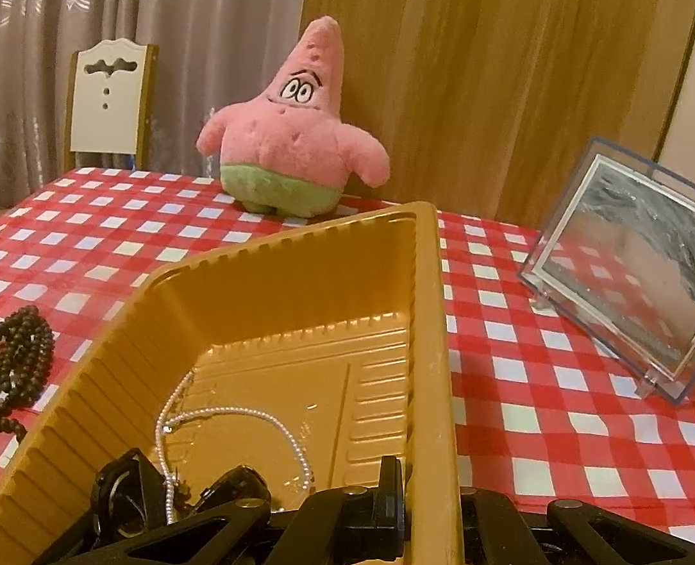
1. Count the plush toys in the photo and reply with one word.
One
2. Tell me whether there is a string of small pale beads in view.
Yes, there is.
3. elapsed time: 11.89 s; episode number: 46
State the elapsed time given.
The elapsed time is 11.89 s.
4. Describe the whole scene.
A yellowish-orange plastic tray sits on a table with a red-and-white checked cloth, holding a strand of small pale beads, with dark gripper parts at the bottom of the view. A pink starfish plush with a green lower half sits behind it, with a clear-framed display to the right and dark beads to the left. A white-backed chair, a curtain and a wooden panel are in the background.
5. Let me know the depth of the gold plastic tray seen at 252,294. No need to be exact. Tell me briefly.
The depth is 324 mm.
